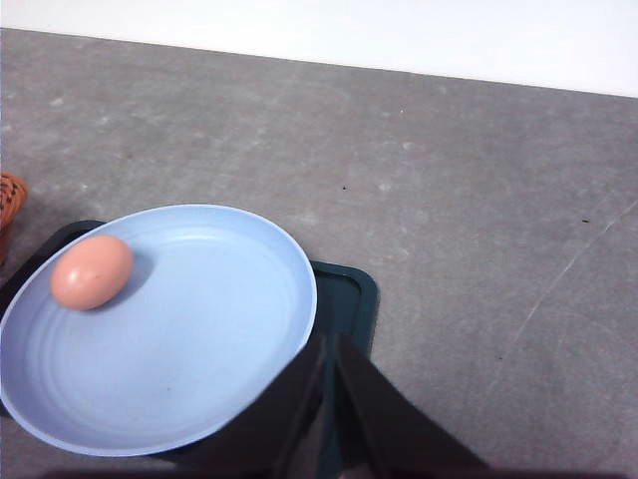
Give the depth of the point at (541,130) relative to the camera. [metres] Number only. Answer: 0.541
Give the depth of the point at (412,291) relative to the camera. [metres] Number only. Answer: 0.353
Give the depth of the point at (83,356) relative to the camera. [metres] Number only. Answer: 0.295
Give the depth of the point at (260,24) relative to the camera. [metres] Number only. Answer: 0.648
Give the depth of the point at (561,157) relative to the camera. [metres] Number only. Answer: 0.499
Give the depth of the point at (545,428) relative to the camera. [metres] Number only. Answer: 0.276
